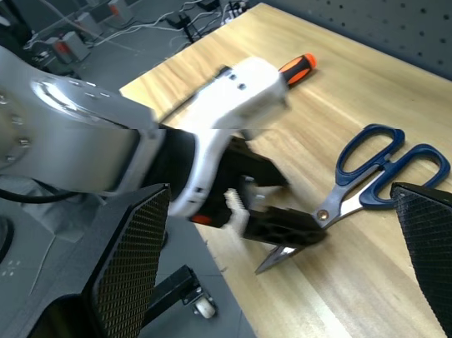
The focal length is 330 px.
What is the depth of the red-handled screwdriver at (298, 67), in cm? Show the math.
Physical size ≈ 2.5 cm
Edges: (293, 60), (305, 76)
Size in the image = √((305 − 293)² + (76 − 60)²) = 20 px
Depth = focal length × physical size ÷ size in the image = 330 × 2.5 ÷ 20 = 41.2 cm
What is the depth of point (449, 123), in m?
0.302
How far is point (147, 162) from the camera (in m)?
0.197
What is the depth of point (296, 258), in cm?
27.1
